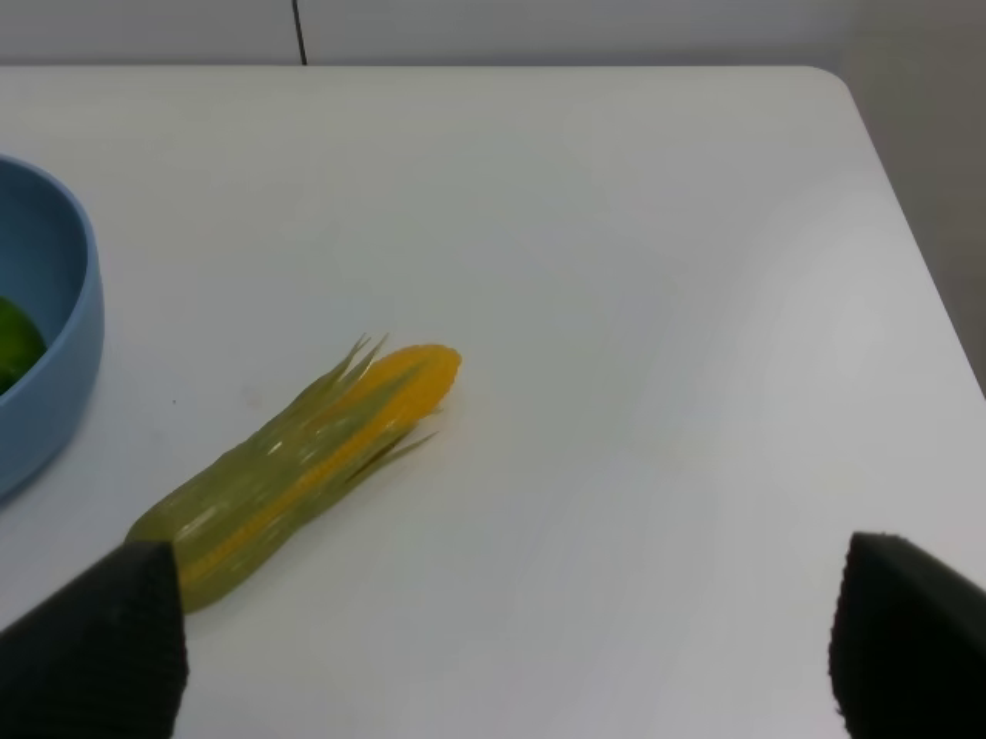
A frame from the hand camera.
Input: Check whether the cob at (231,516) lies right of the TCP. Reply YES or NO.
Output: NO
Input: How far laterally do the gripper fingers have to travel to be aligned with the bowl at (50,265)?
Output: 21.5 cm to the left
Input: How far must I push the gripper forward so the fingertips line up with the cob at (231,516)?
Output: 24.9 cm
